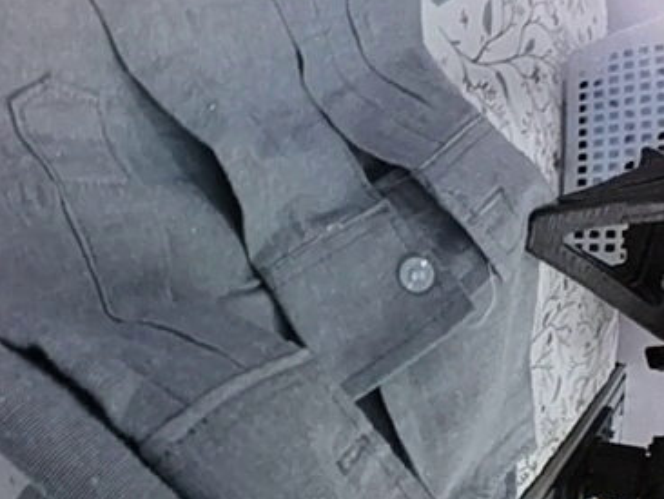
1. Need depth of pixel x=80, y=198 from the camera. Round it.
approximately 0.14 m
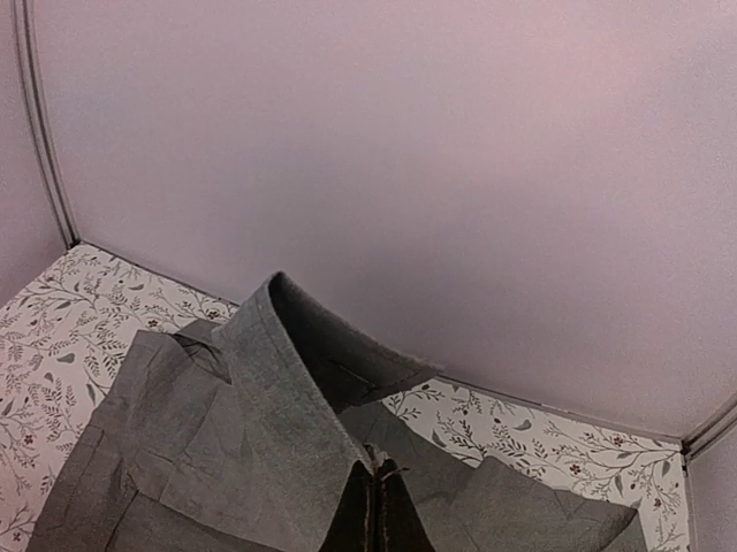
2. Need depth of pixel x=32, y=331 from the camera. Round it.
approximately 0.44 m
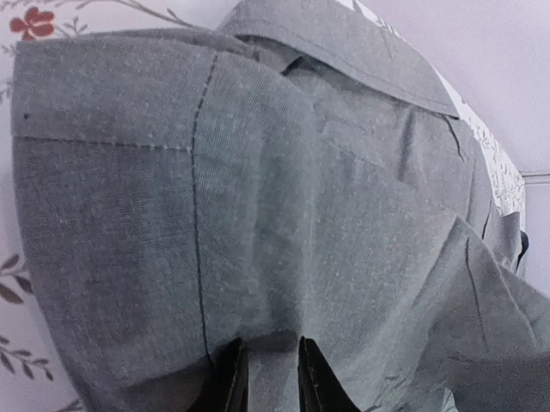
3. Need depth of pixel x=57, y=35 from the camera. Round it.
approximately 0.06 m
